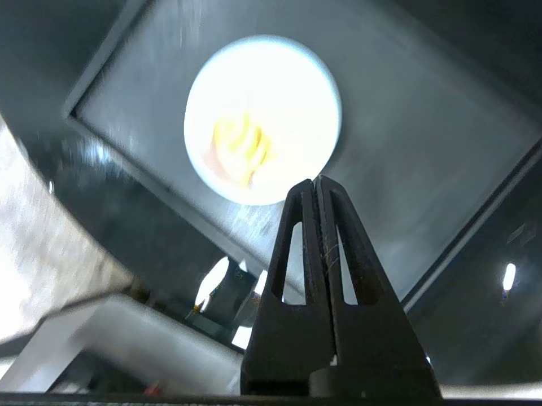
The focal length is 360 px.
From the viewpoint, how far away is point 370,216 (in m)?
0.327

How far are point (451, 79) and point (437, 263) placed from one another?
16.5cm

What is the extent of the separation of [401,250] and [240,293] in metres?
0.156

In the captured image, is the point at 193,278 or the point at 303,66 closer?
the point at 303,66

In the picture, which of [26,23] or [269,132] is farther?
[26,23]

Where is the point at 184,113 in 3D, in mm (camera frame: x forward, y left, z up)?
(346, 82, 85)

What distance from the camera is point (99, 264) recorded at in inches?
33.61

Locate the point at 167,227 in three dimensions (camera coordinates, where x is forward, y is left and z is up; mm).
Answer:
(360, 101, -24)

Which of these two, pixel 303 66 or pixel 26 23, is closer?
pixel 303 66

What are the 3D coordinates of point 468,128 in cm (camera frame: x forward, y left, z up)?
(31.1, -17.4, 6.5)

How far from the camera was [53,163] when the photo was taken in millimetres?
374

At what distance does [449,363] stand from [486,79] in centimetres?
26.1

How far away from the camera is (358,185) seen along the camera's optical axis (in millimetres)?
328

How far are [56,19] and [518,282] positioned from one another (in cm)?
51.1

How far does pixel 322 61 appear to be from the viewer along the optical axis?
32.6cm

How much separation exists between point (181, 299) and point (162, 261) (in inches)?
1.66

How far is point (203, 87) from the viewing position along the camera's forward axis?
301 mm

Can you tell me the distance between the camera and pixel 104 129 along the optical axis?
14.12 inches

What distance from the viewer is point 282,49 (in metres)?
0.287

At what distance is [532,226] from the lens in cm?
31.2

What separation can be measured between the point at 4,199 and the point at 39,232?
0.387ft
